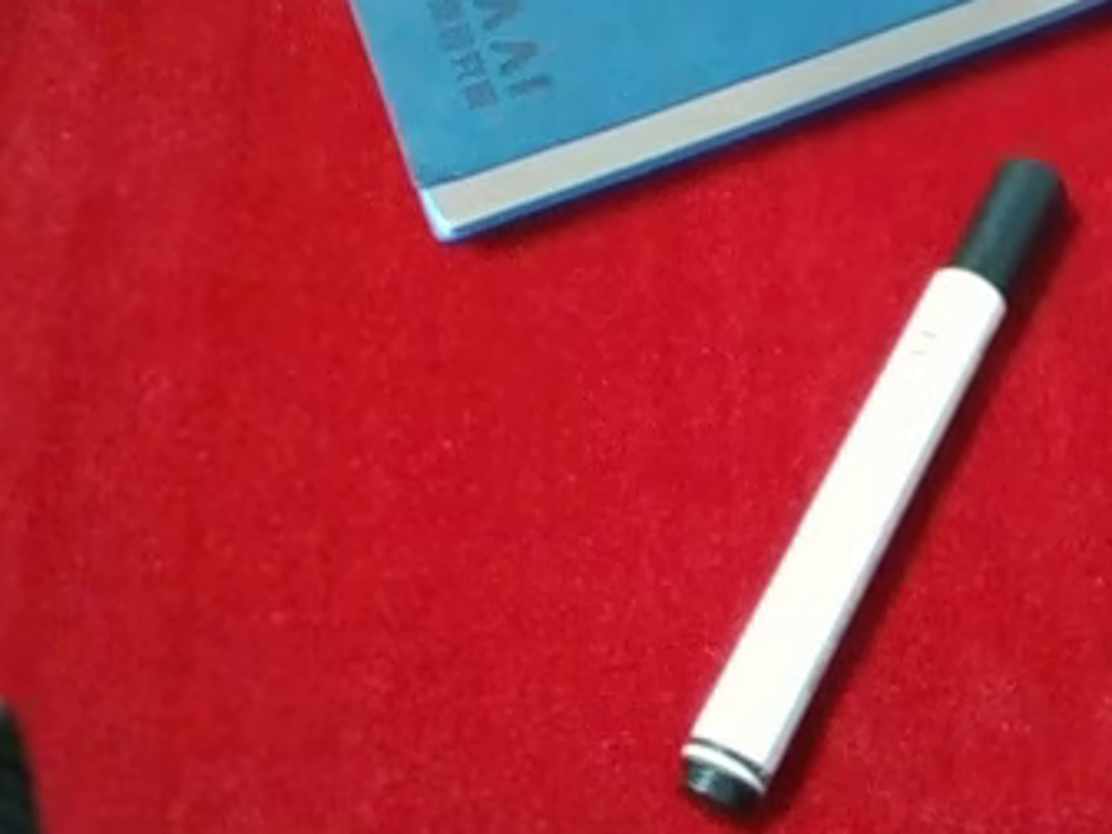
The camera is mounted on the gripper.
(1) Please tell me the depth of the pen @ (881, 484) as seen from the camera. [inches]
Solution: The camera is 15.3 in from the pen @ (881, 484).
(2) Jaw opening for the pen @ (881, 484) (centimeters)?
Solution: About 1.7 cm, judging by the image.
